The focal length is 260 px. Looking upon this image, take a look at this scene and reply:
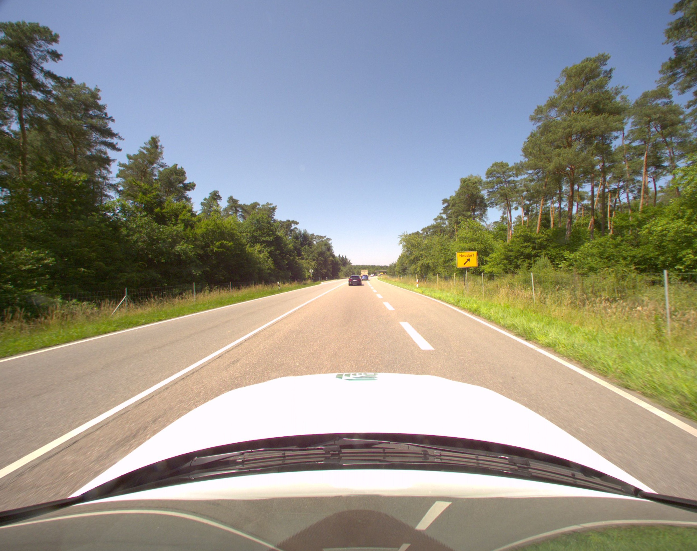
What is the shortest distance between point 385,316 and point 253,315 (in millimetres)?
5018

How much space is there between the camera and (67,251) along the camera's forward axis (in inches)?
616

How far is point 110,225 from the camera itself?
19.2m

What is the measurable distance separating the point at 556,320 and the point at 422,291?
499 inches

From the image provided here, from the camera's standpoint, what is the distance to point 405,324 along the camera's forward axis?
7.81 meters

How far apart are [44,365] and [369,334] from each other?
628 cm

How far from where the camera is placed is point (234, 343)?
5.94 metres

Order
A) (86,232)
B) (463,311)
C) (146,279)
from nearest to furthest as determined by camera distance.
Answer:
(463,311), (86,232), (146,279)

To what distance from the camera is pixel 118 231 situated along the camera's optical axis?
64.8ft

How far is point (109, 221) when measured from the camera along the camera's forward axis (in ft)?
64.0

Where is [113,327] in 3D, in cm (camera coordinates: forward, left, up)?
(770, 708, -157)

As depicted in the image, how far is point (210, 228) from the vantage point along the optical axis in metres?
25.4

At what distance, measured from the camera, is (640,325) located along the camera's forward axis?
5.51 m

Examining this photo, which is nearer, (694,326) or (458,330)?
(694,326)

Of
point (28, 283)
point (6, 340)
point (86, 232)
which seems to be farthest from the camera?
point (86, 232)

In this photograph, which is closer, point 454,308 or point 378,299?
point 454,308

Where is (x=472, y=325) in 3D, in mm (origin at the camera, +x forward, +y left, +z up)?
(7515, -3433, -1466)

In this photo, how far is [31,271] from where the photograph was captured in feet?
43.8

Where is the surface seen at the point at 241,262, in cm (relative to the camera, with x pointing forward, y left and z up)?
(2833, 1220, 120)

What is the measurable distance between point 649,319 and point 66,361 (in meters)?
11.4

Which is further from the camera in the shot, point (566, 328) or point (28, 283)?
point (28, 283)

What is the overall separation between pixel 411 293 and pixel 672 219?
16.2 metres

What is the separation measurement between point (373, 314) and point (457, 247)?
128ft
